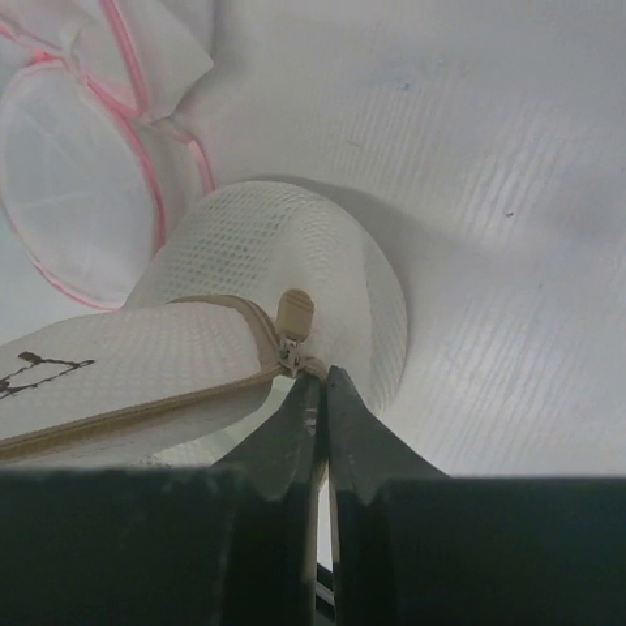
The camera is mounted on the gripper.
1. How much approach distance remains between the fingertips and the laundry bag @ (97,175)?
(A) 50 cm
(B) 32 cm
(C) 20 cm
C
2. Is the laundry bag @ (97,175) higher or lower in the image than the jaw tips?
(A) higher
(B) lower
A
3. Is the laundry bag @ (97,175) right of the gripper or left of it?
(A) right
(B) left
B
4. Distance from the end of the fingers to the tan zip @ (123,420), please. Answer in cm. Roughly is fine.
6 cm
